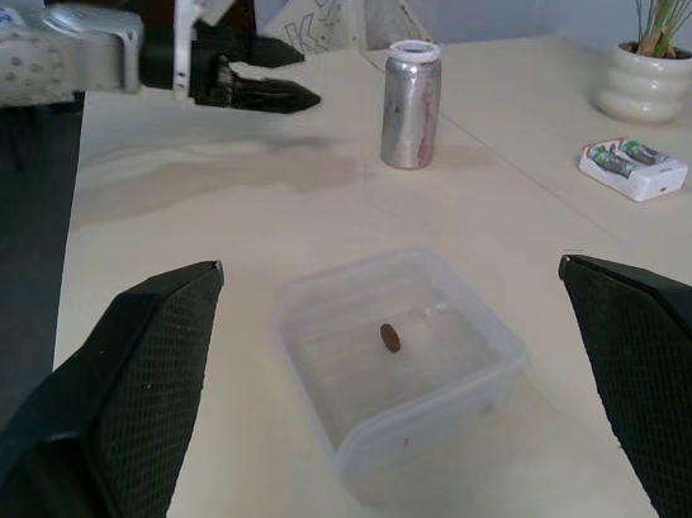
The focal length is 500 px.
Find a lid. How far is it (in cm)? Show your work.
Pixel: (416, 52)
Edge pixels: (390, 51), (439, 51)
Span in the image = 439 - 390 = 49 px
Actual span ~ 4.3 cm
Distance from the camera = focal length * actual span / span in the image = 500 * 4.3 / 49 = 43.9 cm
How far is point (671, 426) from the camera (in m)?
0.069
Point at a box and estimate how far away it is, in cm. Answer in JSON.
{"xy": [412, 413], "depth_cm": 24.4}
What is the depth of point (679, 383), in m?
0.067
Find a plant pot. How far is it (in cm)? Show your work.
Pixel: (644, 90)
Edge pixels: (609, 72), (684, 94)
Span in the image = sqrt((684 - 609)**2 + (94 - 72)**2) = 78 px
Actual span ~ 9.2 cm
Distance from the camera = focal length * actual span / span in the image = 500 * 9.2 / 78 = 59.0 cm
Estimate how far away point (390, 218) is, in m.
0.430
